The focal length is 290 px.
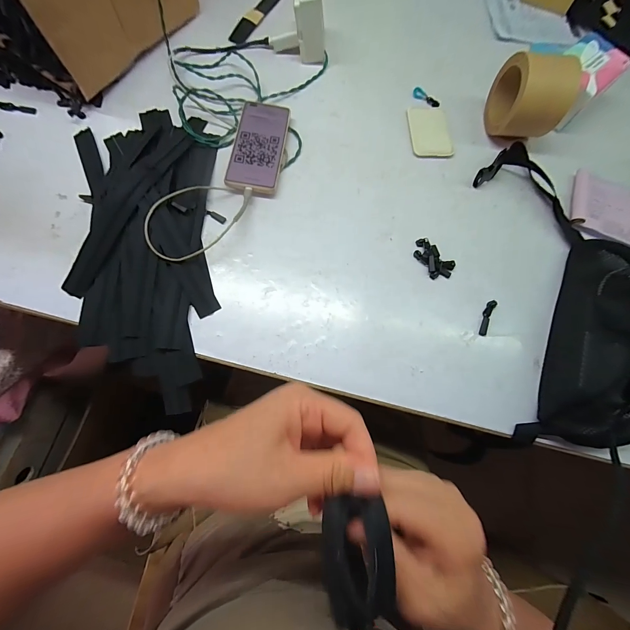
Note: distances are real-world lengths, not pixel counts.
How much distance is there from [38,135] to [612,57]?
90.6cm

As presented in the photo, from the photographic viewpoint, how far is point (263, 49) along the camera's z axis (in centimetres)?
53.1

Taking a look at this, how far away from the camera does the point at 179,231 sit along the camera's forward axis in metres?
0.40

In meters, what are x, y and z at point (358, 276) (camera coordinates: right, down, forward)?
(0.061, -0.054, 0.414)

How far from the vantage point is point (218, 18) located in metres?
0.61

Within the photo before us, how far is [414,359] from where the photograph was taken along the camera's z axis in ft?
1.26

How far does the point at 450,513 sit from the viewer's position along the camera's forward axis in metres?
0.17

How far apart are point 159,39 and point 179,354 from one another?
1.816ft

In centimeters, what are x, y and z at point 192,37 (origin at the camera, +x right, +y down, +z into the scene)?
(-24.2, -54.8, 58.1)

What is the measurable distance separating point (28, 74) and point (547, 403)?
35.65 inches

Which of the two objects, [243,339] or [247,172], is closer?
[243,339]

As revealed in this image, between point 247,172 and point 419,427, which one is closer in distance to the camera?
point 247,172

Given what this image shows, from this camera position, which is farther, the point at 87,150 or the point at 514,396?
the point at 87,150

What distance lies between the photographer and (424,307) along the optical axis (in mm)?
408

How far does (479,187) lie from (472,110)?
169mm

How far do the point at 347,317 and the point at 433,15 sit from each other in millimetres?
667

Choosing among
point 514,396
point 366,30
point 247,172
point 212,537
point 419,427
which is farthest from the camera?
point 366,30

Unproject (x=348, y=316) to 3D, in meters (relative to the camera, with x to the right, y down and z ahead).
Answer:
(0.045, 0.002, 0.397)

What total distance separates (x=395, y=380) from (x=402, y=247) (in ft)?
0.63

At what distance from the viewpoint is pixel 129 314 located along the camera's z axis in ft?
1.23

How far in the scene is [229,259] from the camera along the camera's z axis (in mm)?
414

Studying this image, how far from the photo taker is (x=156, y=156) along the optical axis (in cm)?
42.7

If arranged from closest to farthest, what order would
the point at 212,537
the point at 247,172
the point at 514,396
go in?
the point at 212,537 → the point at 514,396 → the point at 247,172
